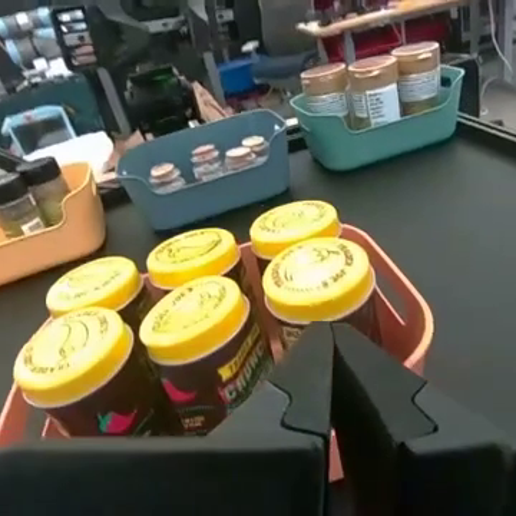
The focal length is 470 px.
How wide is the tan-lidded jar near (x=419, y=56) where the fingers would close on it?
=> ~5.1 cm
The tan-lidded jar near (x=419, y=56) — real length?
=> ~8.2 cm
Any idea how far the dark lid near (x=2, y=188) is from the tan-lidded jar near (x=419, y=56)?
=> ~49.6 cm
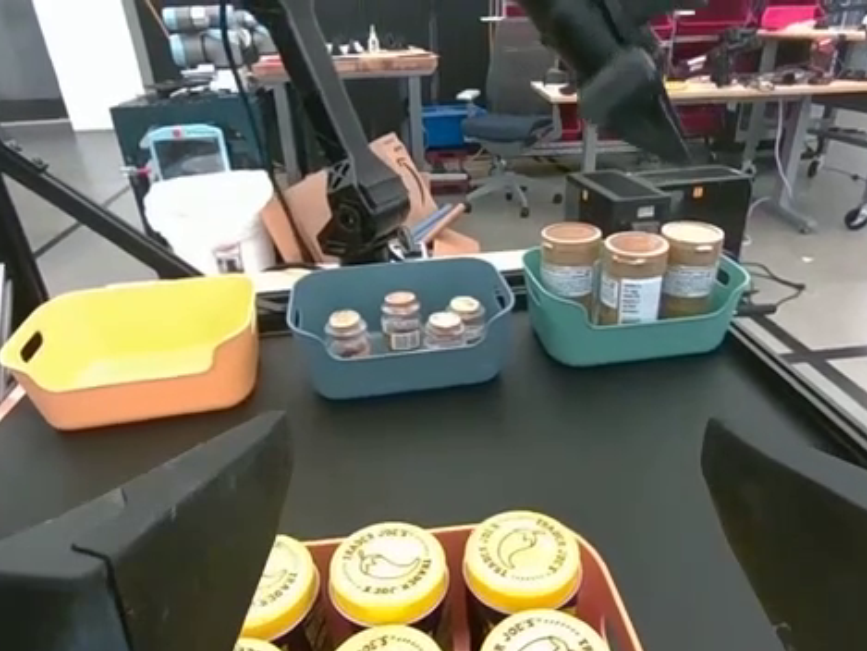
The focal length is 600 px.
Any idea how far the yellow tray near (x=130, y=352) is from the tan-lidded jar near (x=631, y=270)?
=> ~50.5 cm
